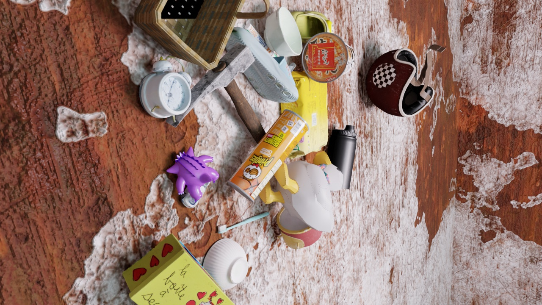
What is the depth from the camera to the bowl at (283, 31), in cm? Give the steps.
Opposite edges: (282, 6), (282, 56)
Physical span across the line of sight: about 11.8 cm
Apparent span = 56 - 6 = 50 px
Focal length: about 390 px
Distance from the camera = focal length * physical span / apparent span = 390 * 11.8 / 50 = 92.0 cm
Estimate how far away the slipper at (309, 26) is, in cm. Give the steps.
Opposite edges: (300, 34), (331, 21)
Physical span across the line of sight: about 9.0 cm
Apparent span = sqrt((331 - 300)^2 + (34 - 21)^2) = 34 px
Distance from the camera = focal length * physical span / apparent span = 390 * 9.0 / 34 = 103.2 cm
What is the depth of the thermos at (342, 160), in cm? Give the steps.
Opposite edges: (353, 125), (343, 188)
Physical span across the line of sight: about 20.2 cm
Apparent span = sqrt((353 - 343)^2 + (188 - 125)^2) = 64 px
Distance from the camera = focal length * physical span / apparent span = 390 * 20.2 / 64 = 123.1 cm
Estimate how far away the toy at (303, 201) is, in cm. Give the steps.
Opposite edges: (263, 189), (341, 188)
Physical span across the line of sight: about 20.3 cm
Apparent span = sqrt((341 - 263)^2 + (189 - 188)^2) = 78 px
Distance from the camera = focal length * physical span / apparent span = 390 * 20.3 / 78 = 101.5 cm
